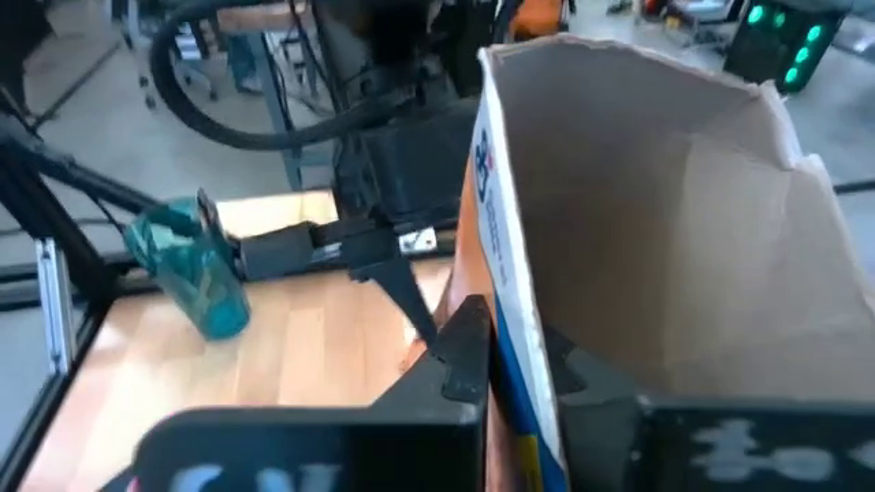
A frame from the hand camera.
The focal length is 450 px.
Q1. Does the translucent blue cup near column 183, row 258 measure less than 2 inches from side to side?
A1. No.

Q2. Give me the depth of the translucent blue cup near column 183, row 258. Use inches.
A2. The depth is 17.5 inches.

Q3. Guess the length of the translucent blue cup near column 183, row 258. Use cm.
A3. Roughly 16.8 centimetres.

